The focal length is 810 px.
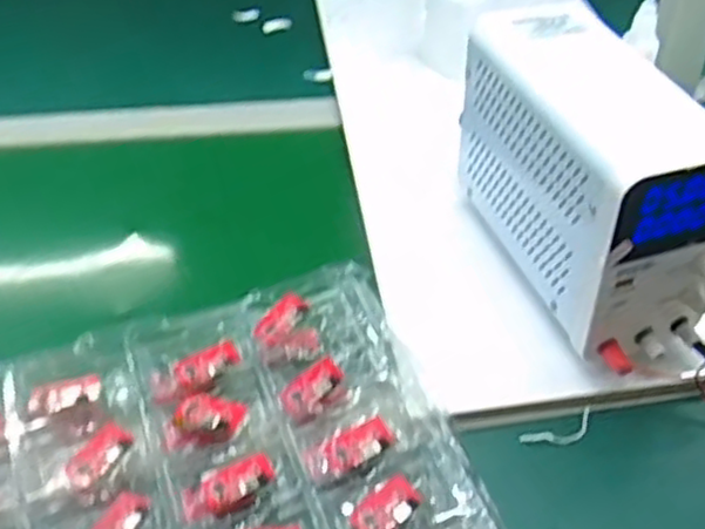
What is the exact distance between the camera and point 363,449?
42.9 centimetres

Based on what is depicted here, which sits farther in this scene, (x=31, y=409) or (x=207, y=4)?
(x=207, y=4)

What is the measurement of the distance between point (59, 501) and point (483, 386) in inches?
18.34

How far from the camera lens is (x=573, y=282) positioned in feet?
1.560

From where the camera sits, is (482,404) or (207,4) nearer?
(482,404)

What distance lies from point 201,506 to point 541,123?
0.286 m

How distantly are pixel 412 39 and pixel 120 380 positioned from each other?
46.6 centimetres

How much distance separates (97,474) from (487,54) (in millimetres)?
338

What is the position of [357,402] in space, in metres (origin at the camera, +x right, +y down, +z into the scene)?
(0.004, 0.079, 0.465)

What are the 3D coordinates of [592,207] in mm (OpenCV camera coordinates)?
(132, -32, 433)

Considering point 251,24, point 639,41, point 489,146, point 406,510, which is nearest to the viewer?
point 406,510

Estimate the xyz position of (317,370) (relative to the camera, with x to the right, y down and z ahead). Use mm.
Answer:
(-19, 61, 472)

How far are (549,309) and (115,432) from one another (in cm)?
26.8

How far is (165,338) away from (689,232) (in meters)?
0.316

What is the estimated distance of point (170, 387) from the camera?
1.589ft

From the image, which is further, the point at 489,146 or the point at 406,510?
the point at 489,146

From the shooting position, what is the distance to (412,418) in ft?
1.463

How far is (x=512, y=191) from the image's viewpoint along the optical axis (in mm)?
526

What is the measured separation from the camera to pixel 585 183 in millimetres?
437

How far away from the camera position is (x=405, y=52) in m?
0.809

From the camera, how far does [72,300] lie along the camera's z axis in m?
1.394

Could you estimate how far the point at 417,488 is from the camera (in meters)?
0.430

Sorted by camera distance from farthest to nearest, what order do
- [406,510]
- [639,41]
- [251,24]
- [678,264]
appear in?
[251,24] > [639,41] > [678,264] > [406,510]
